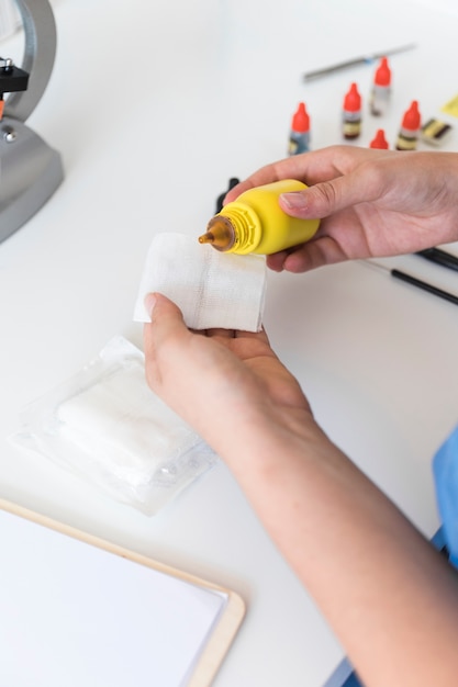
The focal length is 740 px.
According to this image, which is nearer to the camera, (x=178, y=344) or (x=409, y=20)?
(x=178, y=344)

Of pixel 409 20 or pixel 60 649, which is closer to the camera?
pixel 60 649

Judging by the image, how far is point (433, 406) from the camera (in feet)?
2.32

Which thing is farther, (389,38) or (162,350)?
(389,38)

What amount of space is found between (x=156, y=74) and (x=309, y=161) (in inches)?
16.2

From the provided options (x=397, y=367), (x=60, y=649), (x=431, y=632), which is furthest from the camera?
(x=397, y=367)

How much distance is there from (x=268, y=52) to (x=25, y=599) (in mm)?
891

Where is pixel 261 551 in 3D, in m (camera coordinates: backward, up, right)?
(-0.60, -0.17, 0.03)

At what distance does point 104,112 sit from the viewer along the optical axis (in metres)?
1.04

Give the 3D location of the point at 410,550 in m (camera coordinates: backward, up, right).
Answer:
(-0.49, -0.14, 0.12)

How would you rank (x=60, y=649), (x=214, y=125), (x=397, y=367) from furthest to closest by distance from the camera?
(x=214, y=125) > (x=397, y=367) > (x=60, y=649)

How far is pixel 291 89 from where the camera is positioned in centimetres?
108

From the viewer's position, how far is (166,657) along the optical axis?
54cm

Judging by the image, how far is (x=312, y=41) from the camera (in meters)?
1.17

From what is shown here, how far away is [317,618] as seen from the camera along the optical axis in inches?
22.2

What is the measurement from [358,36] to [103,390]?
796 millimetres

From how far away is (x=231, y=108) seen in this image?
1048 millimetres

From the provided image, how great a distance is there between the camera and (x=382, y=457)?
671 millimetres

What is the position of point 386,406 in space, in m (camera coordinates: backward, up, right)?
(-0.71, -0.06, 0.15)

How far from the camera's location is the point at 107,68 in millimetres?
1112

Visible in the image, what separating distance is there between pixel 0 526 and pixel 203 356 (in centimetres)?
22

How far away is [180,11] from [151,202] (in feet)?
1.58

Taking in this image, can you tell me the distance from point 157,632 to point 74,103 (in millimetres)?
765
